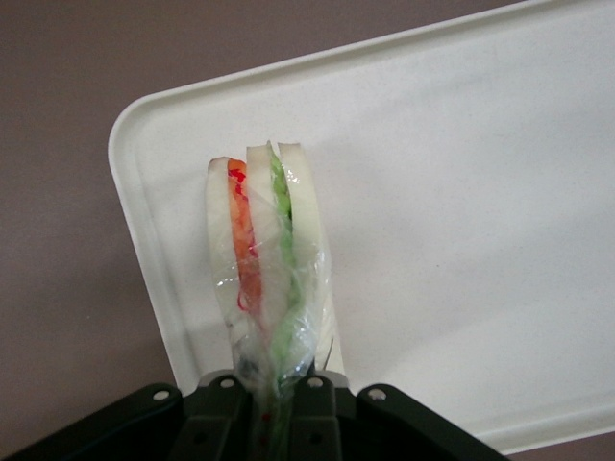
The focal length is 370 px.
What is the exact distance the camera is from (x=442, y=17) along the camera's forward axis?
215mm

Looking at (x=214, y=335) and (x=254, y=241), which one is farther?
(x=214, y=335)

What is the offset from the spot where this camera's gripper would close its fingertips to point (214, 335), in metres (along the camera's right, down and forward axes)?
(-0.048, 0.011, 0.072)

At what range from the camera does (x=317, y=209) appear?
163 mm

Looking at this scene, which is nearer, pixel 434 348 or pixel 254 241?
pixel 254 241

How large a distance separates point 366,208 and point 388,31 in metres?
0.104

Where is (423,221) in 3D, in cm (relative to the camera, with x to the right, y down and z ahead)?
(6.9, -0.9, 22.8)

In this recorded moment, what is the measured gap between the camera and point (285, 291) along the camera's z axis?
0.138 meters

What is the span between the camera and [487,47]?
0.216 m

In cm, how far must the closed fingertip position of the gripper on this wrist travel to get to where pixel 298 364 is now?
4.1

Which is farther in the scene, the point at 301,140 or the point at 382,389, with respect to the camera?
the point at 301,140

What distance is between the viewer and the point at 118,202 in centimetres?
22.7

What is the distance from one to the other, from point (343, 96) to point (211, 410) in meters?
0.180

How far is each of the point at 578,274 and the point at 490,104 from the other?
0.395 feet

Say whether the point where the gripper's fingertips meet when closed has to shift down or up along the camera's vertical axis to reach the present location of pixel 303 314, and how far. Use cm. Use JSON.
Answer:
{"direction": "up", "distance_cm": 2.4}

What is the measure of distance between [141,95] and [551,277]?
0.902 feet

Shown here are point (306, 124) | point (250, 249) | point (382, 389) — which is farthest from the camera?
point (306, 124)

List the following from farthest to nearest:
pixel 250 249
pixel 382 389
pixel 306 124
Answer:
pixel 306 124
pixel 250 249
pixel 382 389

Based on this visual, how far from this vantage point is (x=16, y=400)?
24.3cm

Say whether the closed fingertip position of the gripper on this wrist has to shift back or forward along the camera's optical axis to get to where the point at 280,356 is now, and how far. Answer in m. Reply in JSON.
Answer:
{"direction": "back", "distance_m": 0.039}

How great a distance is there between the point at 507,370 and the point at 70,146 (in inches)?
12.12

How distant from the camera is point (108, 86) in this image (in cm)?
21.8

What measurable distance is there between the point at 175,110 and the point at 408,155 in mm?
140

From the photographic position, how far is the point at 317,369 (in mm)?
132

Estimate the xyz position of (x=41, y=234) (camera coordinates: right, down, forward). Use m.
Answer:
(-0.166, -0.001, 0.229)

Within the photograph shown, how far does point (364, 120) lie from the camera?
22.0 cm

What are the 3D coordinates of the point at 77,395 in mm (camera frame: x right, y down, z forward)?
(-153, 105, 243)
